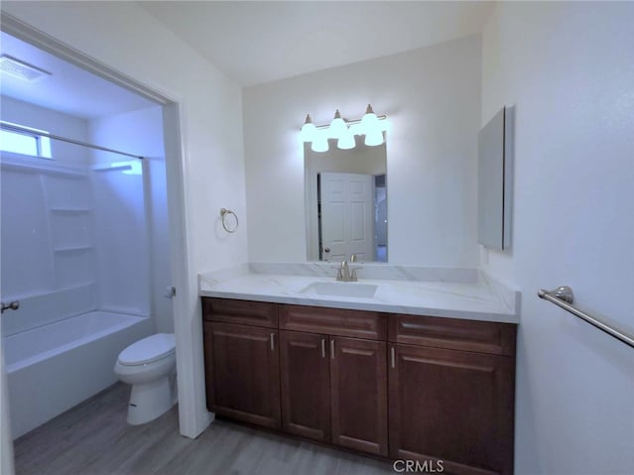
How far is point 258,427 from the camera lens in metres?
1.71

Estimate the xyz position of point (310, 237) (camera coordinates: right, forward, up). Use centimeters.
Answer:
(-5, 212, 0)

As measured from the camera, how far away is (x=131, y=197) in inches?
103

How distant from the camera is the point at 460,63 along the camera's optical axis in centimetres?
167

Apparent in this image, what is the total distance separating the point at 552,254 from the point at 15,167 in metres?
3.69

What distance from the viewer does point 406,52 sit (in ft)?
5.82

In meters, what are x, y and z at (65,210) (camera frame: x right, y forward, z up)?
(-2.45, 2.64, 0.26)

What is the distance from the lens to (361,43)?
1.67 m

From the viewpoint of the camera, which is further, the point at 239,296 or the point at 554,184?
the point at 239,296

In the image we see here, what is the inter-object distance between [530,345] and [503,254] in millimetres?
447

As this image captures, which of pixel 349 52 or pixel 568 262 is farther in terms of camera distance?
pixel 349 52

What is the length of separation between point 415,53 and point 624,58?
1408 mm

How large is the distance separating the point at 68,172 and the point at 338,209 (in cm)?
268

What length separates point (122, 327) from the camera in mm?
2347

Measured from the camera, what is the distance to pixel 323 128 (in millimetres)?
1992

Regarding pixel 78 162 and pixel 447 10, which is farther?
pixel 78 162

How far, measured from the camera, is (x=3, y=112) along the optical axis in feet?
7.21

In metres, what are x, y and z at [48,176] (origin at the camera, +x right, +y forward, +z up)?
(-2.50, 2.51, 0.57)

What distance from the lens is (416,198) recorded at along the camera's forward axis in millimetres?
1819

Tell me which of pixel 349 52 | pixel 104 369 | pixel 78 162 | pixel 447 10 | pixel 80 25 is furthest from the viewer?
pixel 78 162

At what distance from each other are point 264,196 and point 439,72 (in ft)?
4.85

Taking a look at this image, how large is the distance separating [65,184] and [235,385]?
2589 mm

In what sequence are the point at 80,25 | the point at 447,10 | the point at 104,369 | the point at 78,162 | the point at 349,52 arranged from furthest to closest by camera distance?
the point at 78,162 > the point at 104,369 > the point at 349,52 > the point at 447,10 > the point at 80,25
